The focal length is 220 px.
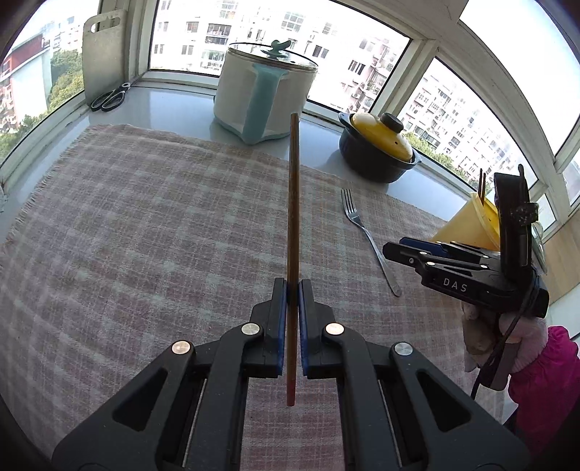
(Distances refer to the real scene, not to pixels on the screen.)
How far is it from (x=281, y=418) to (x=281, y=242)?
0.194 meters

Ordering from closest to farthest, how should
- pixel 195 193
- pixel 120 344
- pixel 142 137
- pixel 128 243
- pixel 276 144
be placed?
pixel 120 344
pixel 128 243
pixel 195 193
pixel 142 137
pixel 276 144

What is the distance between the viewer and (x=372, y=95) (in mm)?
477

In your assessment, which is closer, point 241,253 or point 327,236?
point 241,253

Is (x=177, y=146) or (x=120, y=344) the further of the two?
(x=177, y=146)

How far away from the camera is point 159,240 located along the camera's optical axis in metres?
0.212

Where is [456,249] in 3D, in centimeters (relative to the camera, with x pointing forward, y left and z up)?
(19.4, -18.0, -2.2)

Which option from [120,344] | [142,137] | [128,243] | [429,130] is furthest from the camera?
[429,130]

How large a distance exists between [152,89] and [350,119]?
18.88 inches

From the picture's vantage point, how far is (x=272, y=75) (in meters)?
0.253

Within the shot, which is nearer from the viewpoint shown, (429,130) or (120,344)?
(120,344)

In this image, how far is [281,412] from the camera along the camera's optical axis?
15.2 centimetres

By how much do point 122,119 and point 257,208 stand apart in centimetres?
34.7

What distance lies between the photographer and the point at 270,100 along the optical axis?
0.271 metres

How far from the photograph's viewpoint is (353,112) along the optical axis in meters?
0.524

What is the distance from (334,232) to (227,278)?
155 millimetres

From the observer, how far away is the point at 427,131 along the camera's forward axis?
0.527 m

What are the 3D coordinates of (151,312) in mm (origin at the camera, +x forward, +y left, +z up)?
(169, 130, -78)

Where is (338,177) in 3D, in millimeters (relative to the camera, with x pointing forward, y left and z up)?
(379, -83, 89)

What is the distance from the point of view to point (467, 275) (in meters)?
0.134

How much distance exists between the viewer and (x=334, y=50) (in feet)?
1.295

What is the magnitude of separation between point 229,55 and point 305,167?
0.757ft

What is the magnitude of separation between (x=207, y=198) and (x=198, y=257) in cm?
8.2
